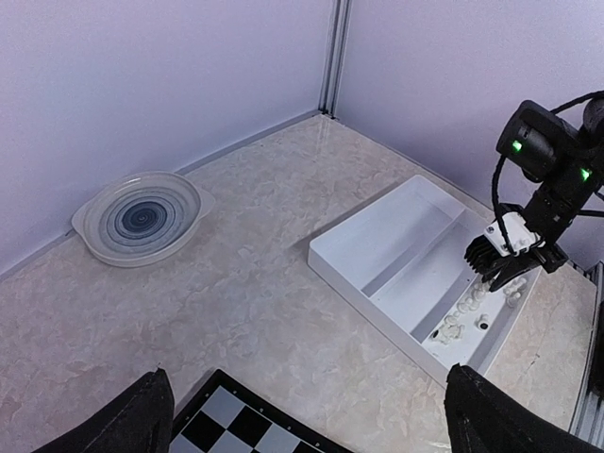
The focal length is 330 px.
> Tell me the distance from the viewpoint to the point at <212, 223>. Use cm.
47.2 centimetres.
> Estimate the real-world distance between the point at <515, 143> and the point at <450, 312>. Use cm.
22.6 centimetres.
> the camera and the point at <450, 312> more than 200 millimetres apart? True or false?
True.
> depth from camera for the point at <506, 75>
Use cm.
48.1 centimetres.
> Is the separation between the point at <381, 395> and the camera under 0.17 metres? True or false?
False.
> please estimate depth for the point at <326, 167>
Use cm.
59.5 centimetres.
